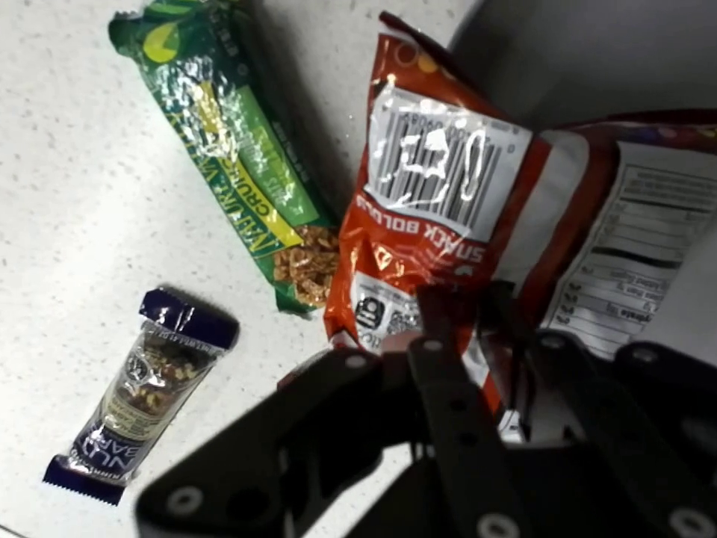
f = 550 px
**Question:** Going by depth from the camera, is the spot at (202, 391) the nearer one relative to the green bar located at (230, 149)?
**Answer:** no

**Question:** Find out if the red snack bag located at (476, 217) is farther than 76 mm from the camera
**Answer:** yes

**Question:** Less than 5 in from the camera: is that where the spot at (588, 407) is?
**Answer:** yes

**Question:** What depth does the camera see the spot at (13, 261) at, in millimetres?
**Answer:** roughly 267 mm

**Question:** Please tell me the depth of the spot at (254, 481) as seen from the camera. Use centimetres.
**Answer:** roughly 8.9 cm

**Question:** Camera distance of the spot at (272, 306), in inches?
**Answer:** roughly 10.1 in

